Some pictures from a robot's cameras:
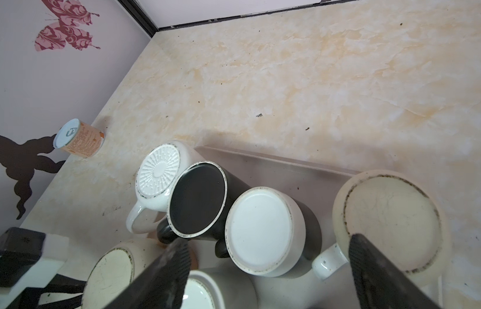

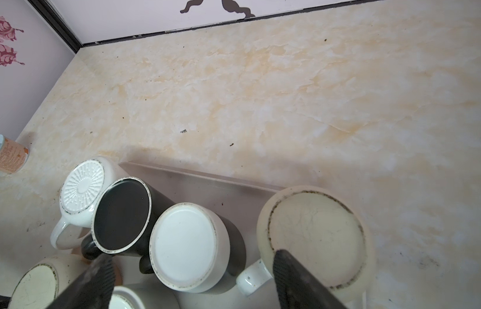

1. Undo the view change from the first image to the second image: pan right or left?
Left
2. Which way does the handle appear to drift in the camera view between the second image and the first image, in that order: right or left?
Right
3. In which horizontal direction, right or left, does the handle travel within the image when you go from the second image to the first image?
Right
